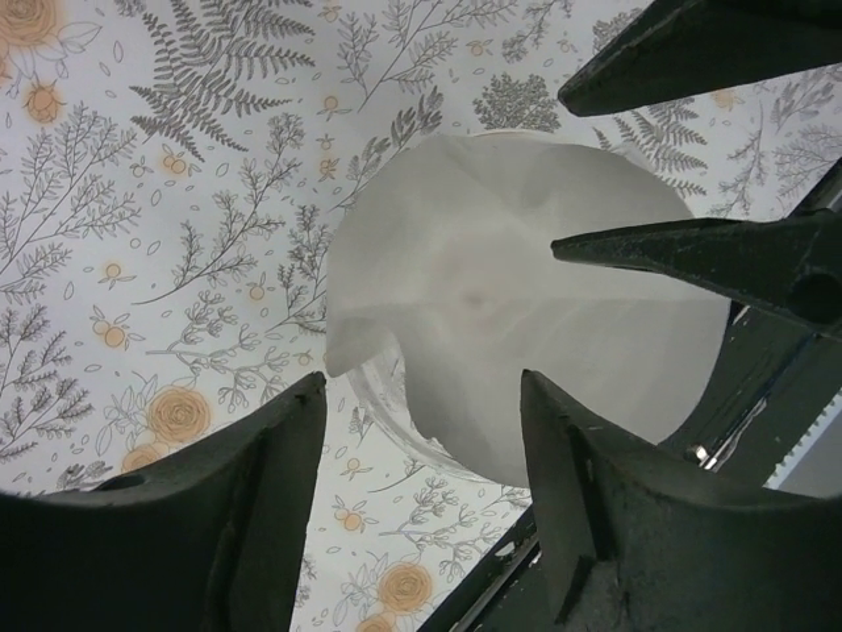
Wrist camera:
What's the approach-axis offset to the thin white coffee filter at <580, 319> from the fingertips?
Answer: 27 millimetres
Give the lateral move that would center the gripper on the thin white coffee filter at <580, 319>.
Answer: right 52 millimetres
